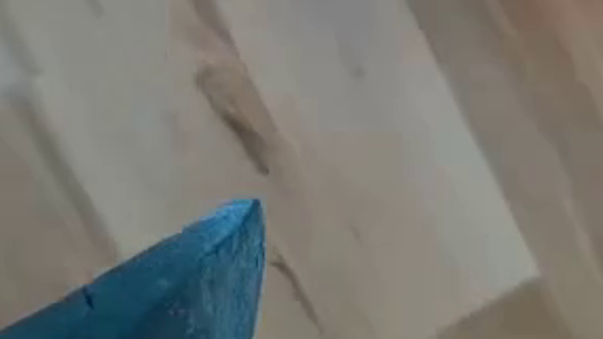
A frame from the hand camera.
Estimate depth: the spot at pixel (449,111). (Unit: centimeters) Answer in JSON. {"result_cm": 17.7}
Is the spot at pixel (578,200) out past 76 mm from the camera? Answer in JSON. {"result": true}
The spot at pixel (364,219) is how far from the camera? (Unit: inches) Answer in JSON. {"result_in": 7.0}
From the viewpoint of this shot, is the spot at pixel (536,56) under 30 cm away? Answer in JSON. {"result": true}
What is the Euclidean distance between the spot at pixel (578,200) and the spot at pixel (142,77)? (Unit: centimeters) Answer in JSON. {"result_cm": 11.7}
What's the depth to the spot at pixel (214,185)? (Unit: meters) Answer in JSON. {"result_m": 0.177}
